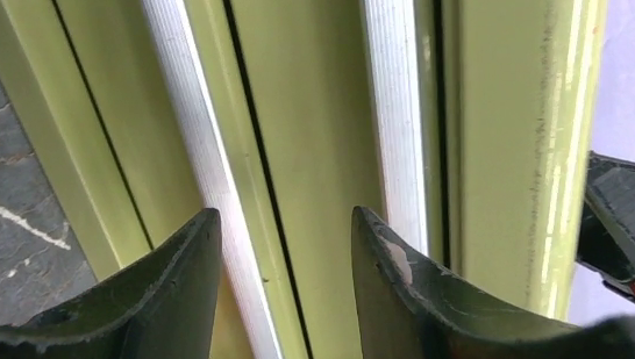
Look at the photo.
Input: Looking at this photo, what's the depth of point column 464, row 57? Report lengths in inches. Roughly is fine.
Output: 5 inches
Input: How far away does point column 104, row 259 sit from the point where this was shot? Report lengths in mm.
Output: 191 millimetres
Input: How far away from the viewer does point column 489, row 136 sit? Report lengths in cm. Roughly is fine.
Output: 13 centimetres
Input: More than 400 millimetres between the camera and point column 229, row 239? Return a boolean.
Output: false
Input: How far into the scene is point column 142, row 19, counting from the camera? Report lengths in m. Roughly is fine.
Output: 0.15 metres
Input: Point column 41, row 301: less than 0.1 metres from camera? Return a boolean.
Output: false
